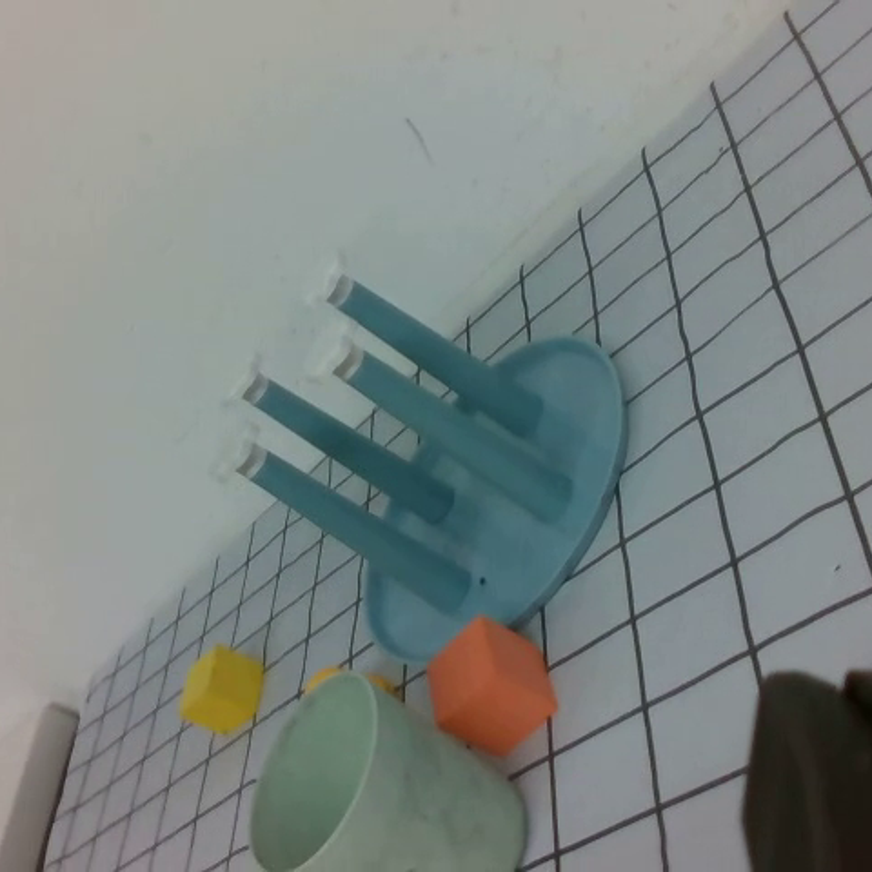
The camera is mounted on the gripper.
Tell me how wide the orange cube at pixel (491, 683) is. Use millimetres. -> about 47 mm
